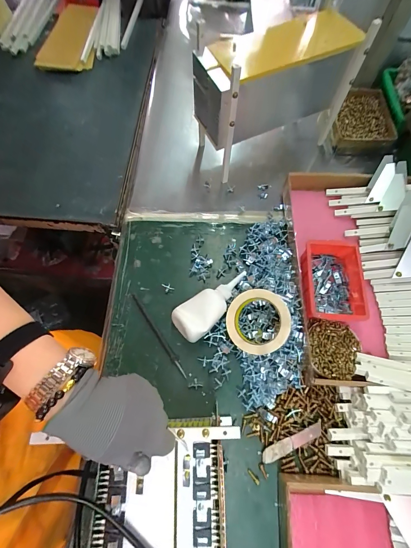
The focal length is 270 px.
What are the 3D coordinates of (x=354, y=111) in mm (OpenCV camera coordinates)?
(369, -402, 672)

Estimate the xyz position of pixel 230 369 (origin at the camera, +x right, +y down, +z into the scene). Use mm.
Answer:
(43, 169, 479)

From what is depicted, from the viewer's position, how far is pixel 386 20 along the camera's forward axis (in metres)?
0.604

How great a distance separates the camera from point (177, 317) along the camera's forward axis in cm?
48.2

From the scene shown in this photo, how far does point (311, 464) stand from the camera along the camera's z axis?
0.427 meters

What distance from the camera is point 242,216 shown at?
615 mm

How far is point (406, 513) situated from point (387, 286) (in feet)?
1.134

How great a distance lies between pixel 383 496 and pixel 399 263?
1.214 feet

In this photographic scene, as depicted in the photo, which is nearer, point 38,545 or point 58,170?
point 38,545

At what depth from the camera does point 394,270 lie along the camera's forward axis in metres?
0.504

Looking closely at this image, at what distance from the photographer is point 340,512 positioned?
40.0cm

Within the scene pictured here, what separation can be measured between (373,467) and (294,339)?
0.198 metres

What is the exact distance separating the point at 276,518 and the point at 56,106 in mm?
1078

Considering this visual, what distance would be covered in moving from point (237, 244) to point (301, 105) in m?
0.303

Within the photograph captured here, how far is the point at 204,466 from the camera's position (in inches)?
12.58

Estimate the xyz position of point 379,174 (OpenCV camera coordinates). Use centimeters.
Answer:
(36.1, -20.6, 56.4)

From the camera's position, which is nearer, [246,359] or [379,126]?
[246,359]

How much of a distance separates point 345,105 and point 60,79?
80.4cm

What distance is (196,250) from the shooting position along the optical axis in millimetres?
569

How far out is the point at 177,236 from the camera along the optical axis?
584 millimetres

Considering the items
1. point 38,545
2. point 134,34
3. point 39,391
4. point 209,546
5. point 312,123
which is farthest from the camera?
point 134,34

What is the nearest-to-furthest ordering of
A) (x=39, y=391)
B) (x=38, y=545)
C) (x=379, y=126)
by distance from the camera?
(x=39, y=391), (x=38, y=545), (x=379, y=126)

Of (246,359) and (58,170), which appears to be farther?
(58,170)
